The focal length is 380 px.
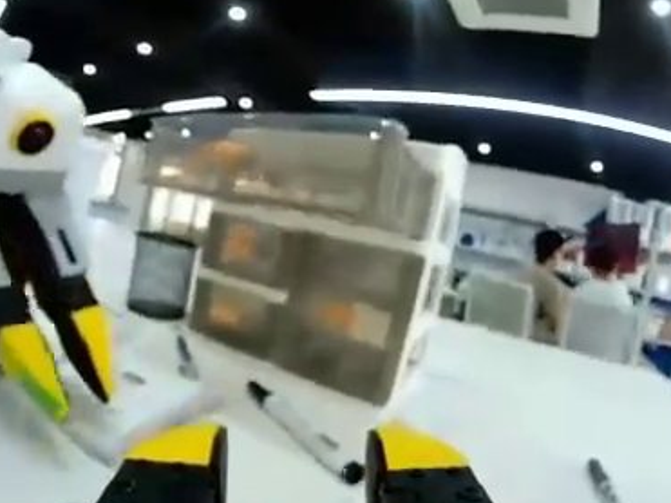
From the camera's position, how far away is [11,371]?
0.119m

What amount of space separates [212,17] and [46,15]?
6.585 ft

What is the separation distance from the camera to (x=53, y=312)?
165 millimetres

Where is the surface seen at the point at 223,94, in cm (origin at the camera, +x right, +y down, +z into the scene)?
(-140.8, -201.4, 448.1)

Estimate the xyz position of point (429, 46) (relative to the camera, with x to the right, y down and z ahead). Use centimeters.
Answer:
(79.5, -166.3, 274.8)

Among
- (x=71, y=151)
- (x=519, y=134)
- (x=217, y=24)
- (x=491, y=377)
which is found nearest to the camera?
(x=71, y=151)

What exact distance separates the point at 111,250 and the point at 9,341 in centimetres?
85.0

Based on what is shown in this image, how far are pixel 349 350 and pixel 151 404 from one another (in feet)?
0.567

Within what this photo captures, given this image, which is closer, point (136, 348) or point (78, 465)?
point (78, 465)

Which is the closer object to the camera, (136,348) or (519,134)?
(136,348)

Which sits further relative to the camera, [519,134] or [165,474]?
[519,134]

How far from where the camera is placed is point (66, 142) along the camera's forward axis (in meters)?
0.163

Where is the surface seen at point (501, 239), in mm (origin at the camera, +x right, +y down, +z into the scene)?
(2174, -150, 4680)

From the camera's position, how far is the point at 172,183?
279mm

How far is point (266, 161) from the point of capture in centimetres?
23.7

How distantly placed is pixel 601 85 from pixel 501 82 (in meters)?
0.926

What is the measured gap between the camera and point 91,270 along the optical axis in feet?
1.864

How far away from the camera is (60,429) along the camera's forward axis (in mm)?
154

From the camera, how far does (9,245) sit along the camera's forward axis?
0.164m

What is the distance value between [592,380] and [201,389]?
2.113 ft

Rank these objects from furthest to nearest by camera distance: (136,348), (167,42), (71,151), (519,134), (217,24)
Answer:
(519,134) → (167,42) → (217,24) → (136,348) → (71,151)

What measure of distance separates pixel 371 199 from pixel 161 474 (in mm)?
170

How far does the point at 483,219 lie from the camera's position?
4.823 metres
